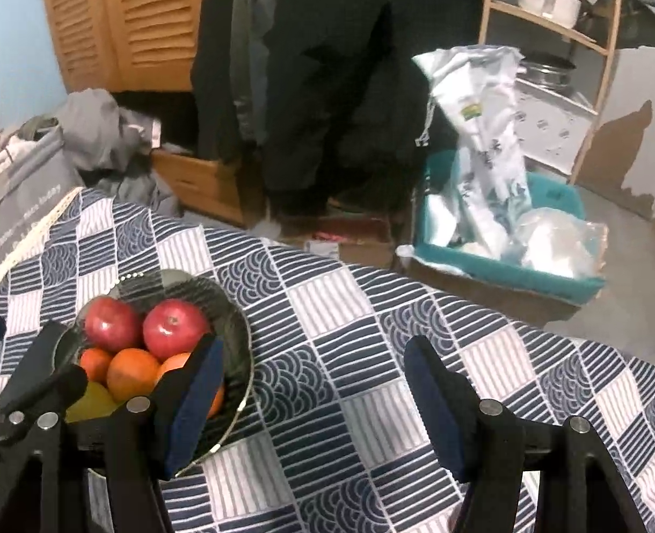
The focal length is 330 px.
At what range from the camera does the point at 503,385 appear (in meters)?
0.313

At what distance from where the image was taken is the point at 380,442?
275 millimetres

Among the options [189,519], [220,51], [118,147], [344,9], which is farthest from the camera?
[118,147]

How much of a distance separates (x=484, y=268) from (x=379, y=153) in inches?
10.92

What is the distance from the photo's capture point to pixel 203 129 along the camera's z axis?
1.982 feet

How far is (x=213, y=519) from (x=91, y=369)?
197mm

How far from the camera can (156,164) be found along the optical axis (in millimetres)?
875

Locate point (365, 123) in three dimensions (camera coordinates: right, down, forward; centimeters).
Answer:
(7.0, -25.8, 56.0)

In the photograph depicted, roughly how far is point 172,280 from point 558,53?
1.048 meters

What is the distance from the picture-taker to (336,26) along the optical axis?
0.382 meters

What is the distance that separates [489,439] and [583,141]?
741 millimetres

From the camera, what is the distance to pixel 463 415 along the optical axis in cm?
7.3

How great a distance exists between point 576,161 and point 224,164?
33.28 inches

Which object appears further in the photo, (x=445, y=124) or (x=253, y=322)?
(x=445, y=124)

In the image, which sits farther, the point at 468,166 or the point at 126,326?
the point at 468,166

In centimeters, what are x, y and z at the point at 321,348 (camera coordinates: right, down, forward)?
(-0.6, 8.2, 32.5)

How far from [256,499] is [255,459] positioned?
39mm

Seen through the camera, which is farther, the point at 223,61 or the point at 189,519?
the point at 223,61

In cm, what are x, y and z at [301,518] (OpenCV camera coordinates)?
(-1.9, 21.2, 21.9)

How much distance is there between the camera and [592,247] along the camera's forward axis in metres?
0.402

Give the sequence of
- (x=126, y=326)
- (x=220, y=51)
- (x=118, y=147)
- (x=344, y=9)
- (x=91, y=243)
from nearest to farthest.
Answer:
(x=126, y=326)
(x=344, y=9)
(x=91, y=243)
(x=220, y=51)
(x=118, y=147)

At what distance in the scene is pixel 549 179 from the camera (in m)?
0.579

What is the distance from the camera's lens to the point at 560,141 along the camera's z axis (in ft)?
1.761
